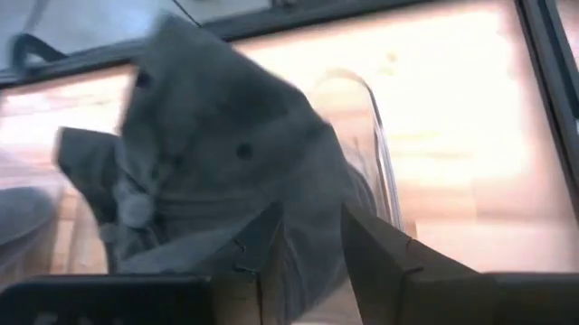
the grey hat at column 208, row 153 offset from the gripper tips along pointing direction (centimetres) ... 9.1
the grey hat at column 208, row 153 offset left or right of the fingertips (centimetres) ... left by 6.4
